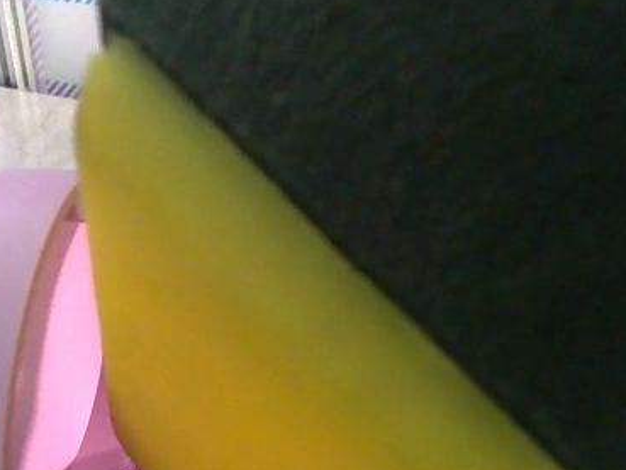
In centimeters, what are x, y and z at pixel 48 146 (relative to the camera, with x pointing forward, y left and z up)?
(56.5, 22.7, 7.6)

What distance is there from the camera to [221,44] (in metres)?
0.02

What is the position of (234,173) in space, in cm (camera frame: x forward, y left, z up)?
(2.5, 0.3, 0.2)

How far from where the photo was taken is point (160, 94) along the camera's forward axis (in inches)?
0.99

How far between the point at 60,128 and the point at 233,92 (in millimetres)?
628

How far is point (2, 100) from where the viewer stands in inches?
25.85

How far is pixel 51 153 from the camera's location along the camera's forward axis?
21.72 inches

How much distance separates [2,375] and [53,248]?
13 millimetres

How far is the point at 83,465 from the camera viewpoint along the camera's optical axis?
0.257ft

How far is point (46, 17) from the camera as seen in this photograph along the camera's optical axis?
727 millimetres

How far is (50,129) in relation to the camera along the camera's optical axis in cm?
59.6

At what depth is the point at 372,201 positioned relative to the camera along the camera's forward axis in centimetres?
2.5

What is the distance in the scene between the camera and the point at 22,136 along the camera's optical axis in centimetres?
58.1

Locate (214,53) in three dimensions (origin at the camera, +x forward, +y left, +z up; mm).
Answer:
(24, 3, 6)
